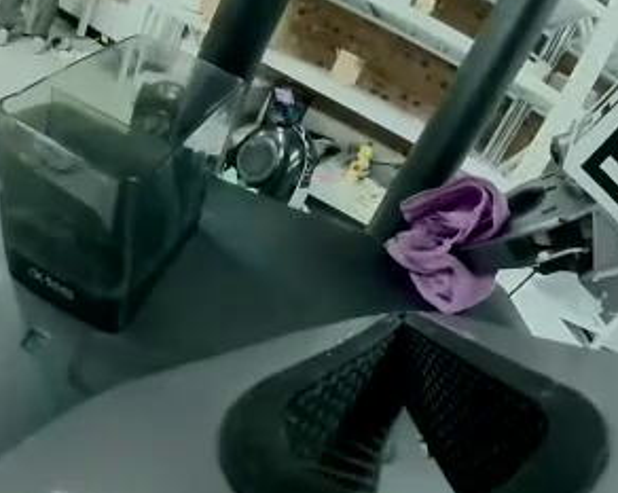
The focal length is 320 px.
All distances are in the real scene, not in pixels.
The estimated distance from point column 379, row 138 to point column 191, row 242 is 1807mm.
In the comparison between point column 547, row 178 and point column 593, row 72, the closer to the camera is point column 547, row 178.
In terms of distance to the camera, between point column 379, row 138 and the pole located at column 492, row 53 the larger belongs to point column 379, row 138.
